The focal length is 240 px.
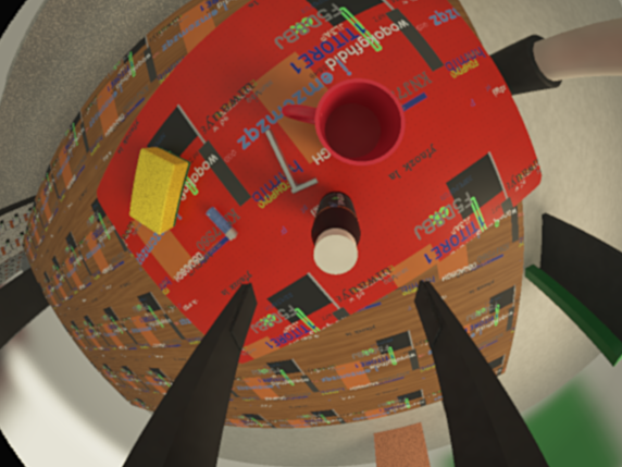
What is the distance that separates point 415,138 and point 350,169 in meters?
0.089

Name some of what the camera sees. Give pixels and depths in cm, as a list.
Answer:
- sponge (158,188): 25.9 cm
- hex key (286,167): 26.7 cm
- battery (222,223): 29.5 cm
- bottle (335,241): 15.8 cm
- mug (355,121): 24.4 cm

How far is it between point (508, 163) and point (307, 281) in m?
0.335

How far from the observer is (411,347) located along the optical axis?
1.176 feet

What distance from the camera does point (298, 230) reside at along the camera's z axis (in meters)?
0.301

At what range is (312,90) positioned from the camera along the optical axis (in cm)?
23.9

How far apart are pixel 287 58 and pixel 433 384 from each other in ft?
2.120

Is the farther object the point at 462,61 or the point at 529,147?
the point at 529,147

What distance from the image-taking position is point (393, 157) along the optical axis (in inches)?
10.10

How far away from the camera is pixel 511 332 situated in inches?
13.14

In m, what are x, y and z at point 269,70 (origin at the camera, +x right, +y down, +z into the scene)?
(-0.053, -0.196, 0.234)

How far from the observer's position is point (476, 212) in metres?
0.265

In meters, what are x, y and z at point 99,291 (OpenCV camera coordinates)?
(-0.537, 0.143, 0.415)

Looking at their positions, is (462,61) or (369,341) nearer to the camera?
(462,61)

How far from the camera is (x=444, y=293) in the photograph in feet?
1.030

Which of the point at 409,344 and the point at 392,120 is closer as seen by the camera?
the point at 392,120

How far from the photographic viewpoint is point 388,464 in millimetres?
1520

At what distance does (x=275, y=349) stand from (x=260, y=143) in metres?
0.339
